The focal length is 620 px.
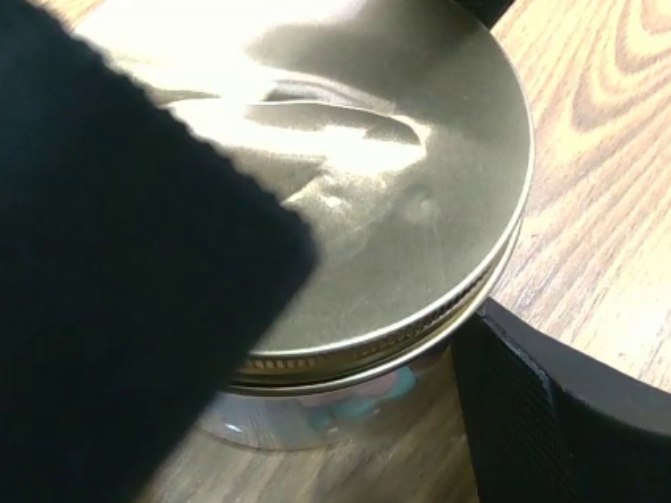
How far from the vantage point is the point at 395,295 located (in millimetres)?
83

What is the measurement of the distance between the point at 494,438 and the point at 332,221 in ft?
0.172

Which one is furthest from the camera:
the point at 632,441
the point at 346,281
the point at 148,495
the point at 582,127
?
the point at 582,127

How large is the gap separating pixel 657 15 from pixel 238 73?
6.69 inches

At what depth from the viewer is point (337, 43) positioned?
0.104m

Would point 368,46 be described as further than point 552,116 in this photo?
No

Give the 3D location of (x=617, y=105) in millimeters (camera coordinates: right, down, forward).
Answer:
(86, -44, 188)

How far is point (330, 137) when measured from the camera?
0.095 m

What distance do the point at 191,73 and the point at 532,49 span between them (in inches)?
5.26

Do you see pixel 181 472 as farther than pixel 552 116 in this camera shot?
No

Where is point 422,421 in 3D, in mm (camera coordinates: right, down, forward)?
(20, 39, 145)

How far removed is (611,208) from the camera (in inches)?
6.77

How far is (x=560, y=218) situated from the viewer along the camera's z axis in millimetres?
170

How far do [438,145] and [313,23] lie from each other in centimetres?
3.3

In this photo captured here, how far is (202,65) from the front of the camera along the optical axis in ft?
0.335

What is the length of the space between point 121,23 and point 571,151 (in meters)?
0.129

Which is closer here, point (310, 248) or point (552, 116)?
point (310, 248)

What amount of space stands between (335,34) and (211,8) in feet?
0.077

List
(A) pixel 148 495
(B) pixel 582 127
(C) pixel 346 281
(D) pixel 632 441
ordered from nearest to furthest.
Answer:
(D) pixel 632 441
(C) pixel 346 281
(A) pixel 148 495
(B) pixel 582 127

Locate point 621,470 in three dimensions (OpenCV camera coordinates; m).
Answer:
(0.030, 0.023, 0.066)

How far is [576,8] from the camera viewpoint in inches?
8.11

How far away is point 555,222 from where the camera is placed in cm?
16.9

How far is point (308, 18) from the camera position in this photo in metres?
0.107
